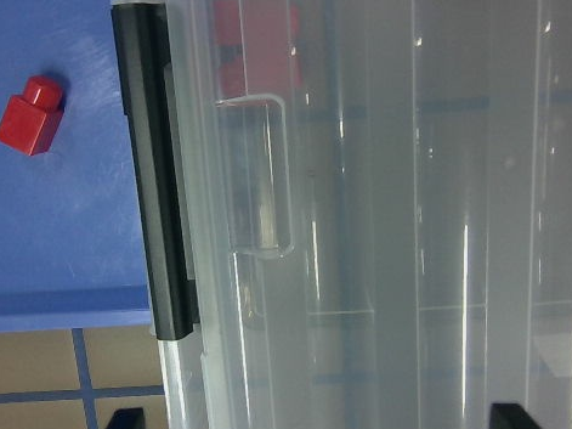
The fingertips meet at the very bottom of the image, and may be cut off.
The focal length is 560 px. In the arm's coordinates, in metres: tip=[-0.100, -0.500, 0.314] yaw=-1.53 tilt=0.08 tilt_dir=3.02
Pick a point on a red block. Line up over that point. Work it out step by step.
Red block: pixel (33, 113)
Spot straight below the gripper: (292, 211)
Error right in the image ≈ -0.195 m
Error up in the image ≈ 0.085 m
Image right, in the arm's axes = (cos(yaw), sin(yaw)) = (cos(-1.53), sin(-1.53)) = (0.041, -0.999)
Image up, in the arm's axes = (-sin(yaw), cos(yaw)) = (0.999, 0.041)
Move = error right × image right + error up × image up = -0.195 × (0.041, -0.999) + 0.085 × (0.999, 0.041) = (0.077, 0.198) m
Target = tip + move = (-0.100, -0.500) + (0.077, 0.198) = (-0.023, -0.302) m
Length of the move = √(0.077² + 0.198²) = 0.212 m
Lined up already (within 0.02 m)? 0.212 ≥ 0.02, so no
